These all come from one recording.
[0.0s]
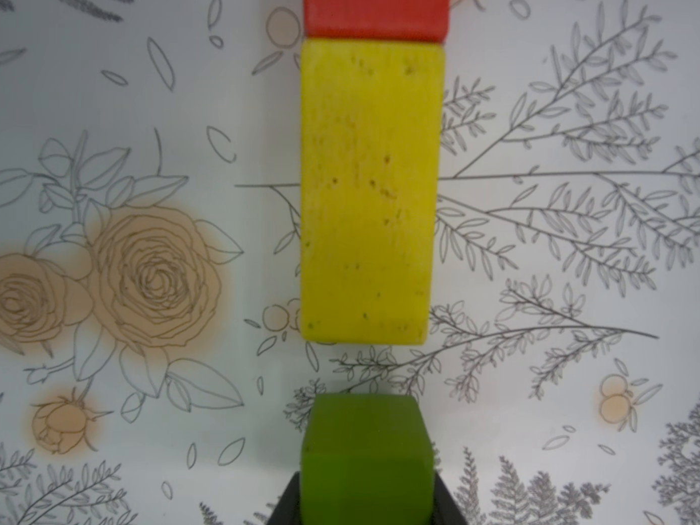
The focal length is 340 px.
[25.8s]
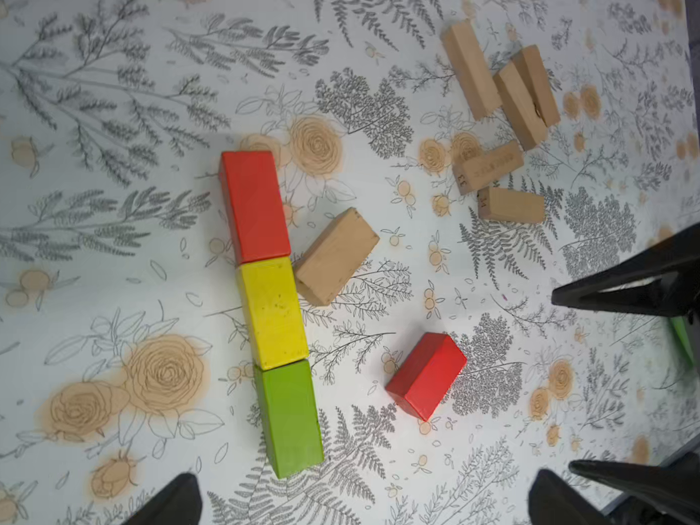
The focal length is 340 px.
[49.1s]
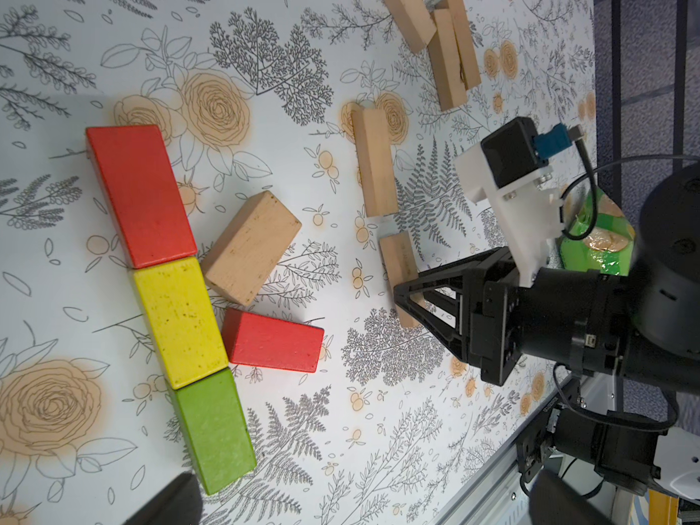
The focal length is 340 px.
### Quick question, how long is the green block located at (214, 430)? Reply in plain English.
The overall length of the green block located at (214, 430) works out to 6.0 centimetres.

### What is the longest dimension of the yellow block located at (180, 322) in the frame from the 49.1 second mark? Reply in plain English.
The true length of the yellow block located at (180, 322) in the frame from the 49.1 second mark, not its pixel size, is 5.8 centimetres.

